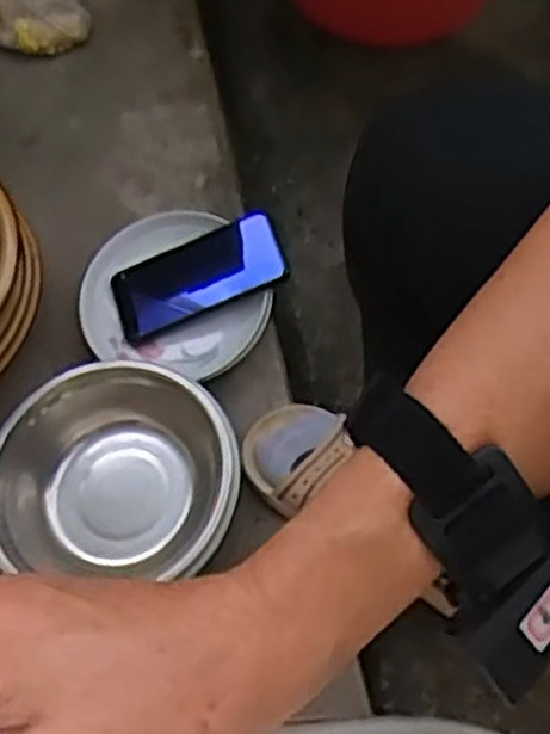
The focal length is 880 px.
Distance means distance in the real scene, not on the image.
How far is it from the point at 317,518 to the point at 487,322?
0.08m

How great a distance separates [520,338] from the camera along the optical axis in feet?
0.91

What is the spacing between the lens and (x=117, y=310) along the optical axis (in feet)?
2.79

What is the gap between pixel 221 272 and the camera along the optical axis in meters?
0.84

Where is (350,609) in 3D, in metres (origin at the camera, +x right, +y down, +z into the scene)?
(0.023, 0.070, 0.270)

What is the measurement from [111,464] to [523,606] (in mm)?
574

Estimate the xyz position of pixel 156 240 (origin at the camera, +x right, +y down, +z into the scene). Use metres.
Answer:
(-0.111, -0.123, 0.852)

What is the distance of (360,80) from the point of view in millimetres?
999

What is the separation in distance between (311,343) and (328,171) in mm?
218

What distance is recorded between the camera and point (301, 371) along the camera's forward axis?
92.1cm

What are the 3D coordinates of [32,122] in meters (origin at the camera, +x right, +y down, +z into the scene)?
(-0.257, -0.265, 0.959)

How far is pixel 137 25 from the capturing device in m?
1.00

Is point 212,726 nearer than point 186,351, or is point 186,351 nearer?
point 212,726

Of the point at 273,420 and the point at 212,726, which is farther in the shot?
the point at 273,420

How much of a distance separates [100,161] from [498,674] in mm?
777

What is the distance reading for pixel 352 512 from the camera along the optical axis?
0.896 ft

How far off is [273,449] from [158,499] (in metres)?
0.11

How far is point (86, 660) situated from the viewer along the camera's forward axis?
25.5cm

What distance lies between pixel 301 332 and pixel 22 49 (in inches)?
17.27

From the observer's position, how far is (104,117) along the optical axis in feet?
3.16
